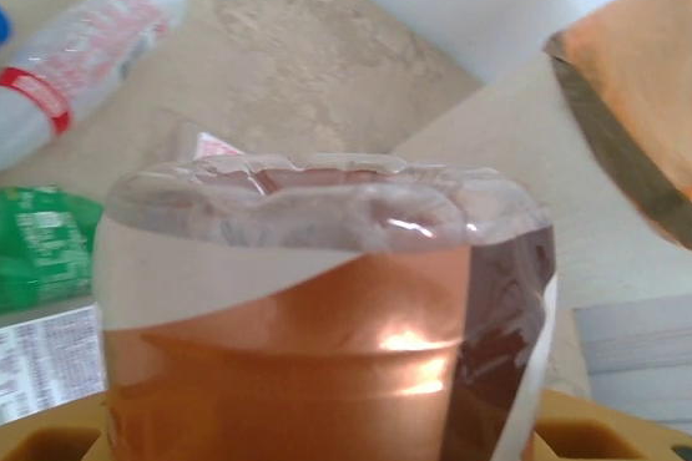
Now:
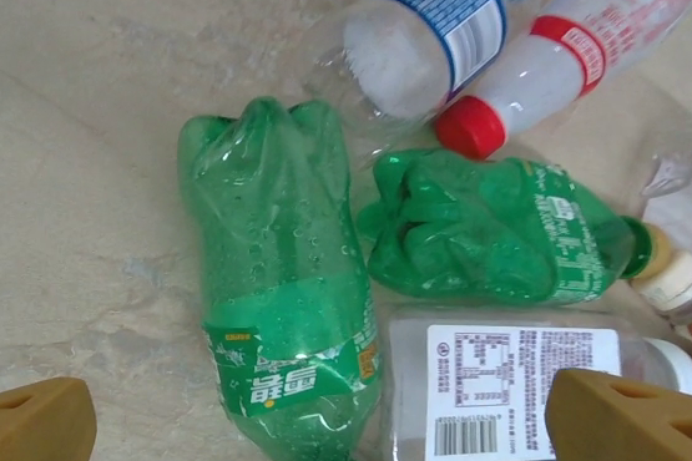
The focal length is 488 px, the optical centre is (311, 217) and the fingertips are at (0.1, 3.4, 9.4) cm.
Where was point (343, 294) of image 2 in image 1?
out of view
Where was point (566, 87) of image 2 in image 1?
[32, 123]
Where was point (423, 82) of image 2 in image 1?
out of view
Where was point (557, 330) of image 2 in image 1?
[55, 317]
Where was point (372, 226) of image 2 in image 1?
out of view
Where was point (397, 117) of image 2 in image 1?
out of view
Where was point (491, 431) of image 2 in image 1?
out of view
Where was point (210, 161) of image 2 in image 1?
out of view
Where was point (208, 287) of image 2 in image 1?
out of view
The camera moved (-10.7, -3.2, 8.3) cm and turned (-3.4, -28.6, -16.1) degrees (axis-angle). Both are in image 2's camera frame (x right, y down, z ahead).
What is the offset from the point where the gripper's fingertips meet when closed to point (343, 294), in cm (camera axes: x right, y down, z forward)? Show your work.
Match in image 1: out of view, so can't triangulate
Estimated depth ≈ 16.0 cm
Right of the camera = (x - centre x) * depth / focal length = (343 - 311) * 16.0 / 488 = 1.0 cm
Down from the camera = (y - centre y) * depth / focal length = (294 - 217) * 16.0 / 488 = 2.5 cm
From the fingertips = (right, down, depth) - fingertips = (1.0, 2.5, 16.0) - (0.1, 3.4, 9.4) = (0.9, -0.9, 6.6) cm
Would closing now pinch that exact spot? no
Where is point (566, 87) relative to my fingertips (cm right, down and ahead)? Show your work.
Match in image 1: (32, 123)
Lens distortion: small
Without the rotation = (32, 123) rotated by (3.4, 28.6, 16.1) degrees = (332, 72)
Disparity in x = 332 - 566 = -234 px
Pixels from centre = 332 - 311 = 21 px
Depth = (focal length * move right - pixels from centre * move ahead) / disparity = (488 * (-10.7) - 21 * 8.3) / (-234) = (-5221.6 - 174.3) / (-234) = -5395.9 / (-234) = 23.1 cm
Right of the camera ≈ 12.3 cm
Down from the camera ≈ -6.2 cm
From the fingertips = (right, down, depth) - fingertips = (12.3, -6.2, 23.1) - (0.1, 3.4, 9.4) = (12.2, -9.6, 13.7) cm
Would closing now pinch that exact spot? no
